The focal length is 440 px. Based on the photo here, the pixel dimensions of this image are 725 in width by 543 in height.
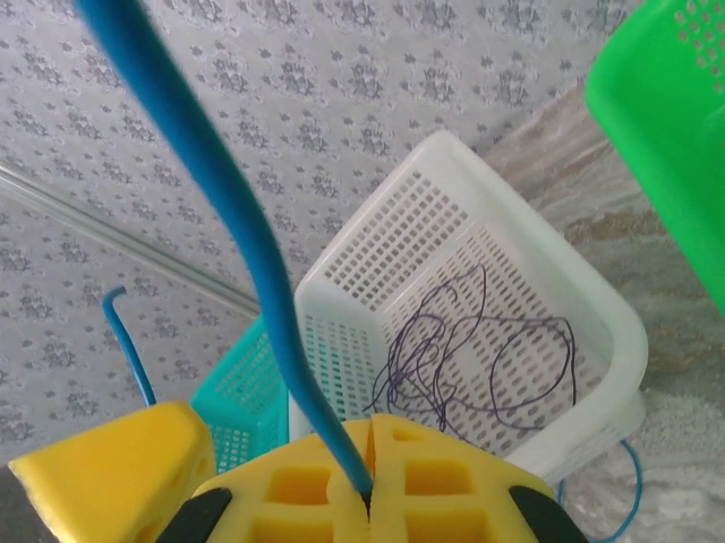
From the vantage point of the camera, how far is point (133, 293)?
2.656 ft

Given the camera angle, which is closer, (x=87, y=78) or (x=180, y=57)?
(x=180, y=57)

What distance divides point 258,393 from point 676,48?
1.975 feet

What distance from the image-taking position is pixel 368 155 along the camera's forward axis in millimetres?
624

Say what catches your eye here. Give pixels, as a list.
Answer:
- blue cable [225,203]
- white basket [566,283]
- dark purple cable [475,363]

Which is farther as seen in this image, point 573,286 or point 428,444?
point 573,286

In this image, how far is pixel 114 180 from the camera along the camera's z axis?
0.732 m

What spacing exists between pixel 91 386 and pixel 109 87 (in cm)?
45.9

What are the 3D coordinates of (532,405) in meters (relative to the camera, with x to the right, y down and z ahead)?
(0.124, 0.099, 0.324)

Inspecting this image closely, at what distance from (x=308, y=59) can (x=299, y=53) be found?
12 millimetres

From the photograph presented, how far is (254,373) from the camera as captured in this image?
62.7 cm

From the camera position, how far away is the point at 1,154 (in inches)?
28.31

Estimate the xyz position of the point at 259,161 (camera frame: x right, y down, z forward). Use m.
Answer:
(-0.155, -0.165, 0.659)

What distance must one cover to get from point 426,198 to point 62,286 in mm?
640

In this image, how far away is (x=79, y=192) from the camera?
2.514 feet

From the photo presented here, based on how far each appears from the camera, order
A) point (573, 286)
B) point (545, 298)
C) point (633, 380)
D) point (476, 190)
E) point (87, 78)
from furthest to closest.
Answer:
point (87, 78) > point (476, 190) > point (545, 298) > point (573, 286) > point (633, 380)

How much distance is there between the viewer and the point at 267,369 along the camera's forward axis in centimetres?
62.3

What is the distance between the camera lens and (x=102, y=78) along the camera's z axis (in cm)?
58.4
